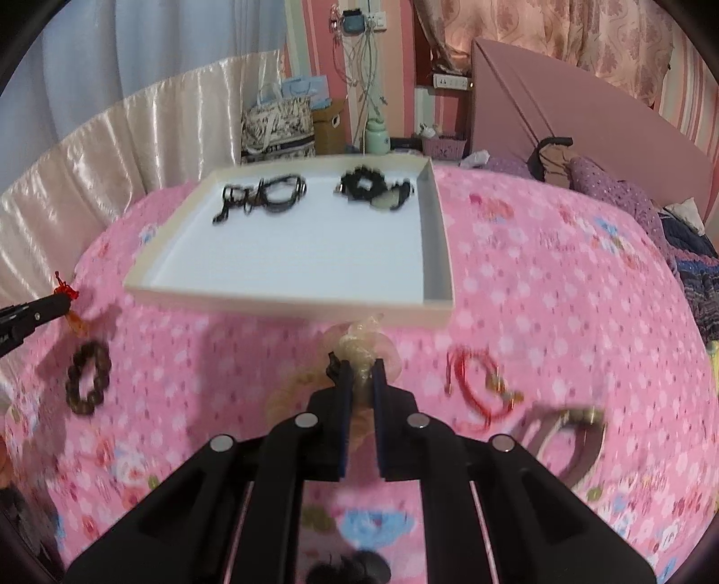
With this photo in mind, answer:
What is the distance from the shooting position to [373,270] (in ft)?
0.83

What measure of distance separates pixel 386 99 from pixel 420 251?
108.3 cm

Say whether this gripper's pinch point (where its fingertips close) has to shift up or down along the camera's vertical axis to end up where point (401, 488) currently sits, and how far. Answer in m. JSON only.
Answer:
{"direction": "down", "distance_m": 0.083}

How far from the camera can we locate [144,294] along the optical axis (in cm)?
22.8

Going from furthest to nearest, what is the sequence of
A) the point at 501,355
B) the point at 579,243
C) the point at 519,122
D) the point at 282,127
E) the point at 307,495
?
the point at 519,122, the point at 282,127, the point at 579,243, the point at 501,355, the point at 307,495

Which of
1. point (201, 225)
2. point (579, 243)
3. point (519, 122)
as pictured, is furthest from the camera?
point (519, 122)

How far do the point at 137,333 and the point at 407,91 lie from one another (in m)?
1.25

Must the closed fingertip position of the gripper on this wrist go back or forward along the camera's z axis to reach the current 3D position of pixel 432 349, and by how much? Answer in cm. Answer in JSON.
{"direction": "forward", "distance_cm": 7.1}

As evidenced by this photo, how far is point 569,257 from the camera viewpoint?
23.6cm

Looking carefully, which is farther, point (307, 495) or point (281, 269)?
point (281, 269)

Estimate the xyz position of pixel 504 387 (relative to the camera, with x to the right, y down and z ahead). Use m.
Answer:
(0.105, 0.067, 0.174)

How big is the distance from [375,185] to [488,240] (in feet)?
0.50

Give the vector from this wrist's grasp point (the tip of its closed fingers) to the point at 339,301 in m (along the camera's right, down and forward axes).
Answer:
(-0.016, -0.032, 0.063)

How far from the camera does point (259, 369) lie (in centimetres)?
19.8

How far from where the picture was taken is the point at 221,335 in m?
0.22

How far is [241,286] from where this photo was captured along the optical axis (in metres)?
0.25

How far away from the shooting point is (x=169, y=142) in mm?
488

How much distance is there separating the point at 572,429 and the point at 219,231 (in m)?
0.42

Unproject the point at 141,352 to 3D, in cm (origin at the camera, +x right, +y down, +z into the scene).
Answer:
(-22.1, 5.8, 21.0)

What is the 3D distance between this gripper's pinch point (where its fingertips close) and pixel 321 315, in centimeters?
8.8

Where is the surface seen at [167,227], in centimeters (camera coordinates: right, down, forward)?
(-25.0, -8.8, 28.9)

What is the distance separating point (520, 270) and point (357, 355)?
0.20 metres

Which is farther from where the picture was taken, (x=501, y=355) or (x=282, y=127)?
(x=282, y=127)

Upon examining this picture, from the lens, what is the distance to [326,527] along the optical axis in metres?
0.12

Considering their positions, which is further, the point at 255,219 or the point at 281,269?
the point at 255,219

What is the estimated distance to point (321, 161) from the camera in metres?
0.35

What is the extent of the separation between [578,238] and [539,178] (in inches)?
33.18
